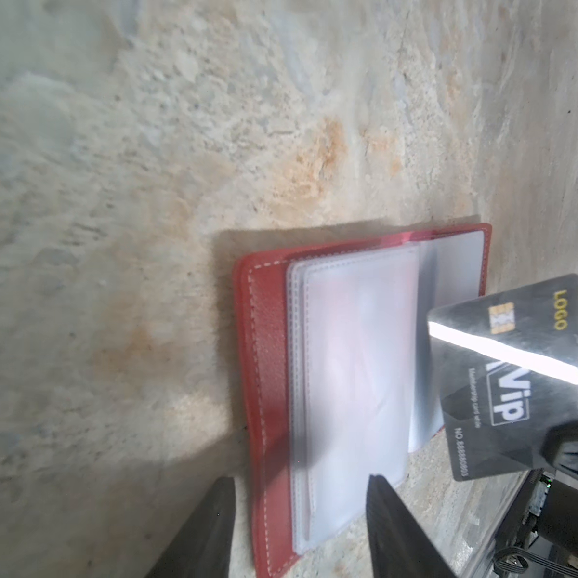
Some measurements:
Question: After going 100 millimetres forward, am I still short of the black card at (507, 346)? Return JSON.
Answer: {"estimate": false}

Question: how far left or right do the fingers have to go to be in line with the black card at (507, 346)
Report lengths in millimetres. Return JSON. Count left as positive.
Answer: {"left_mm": -85}

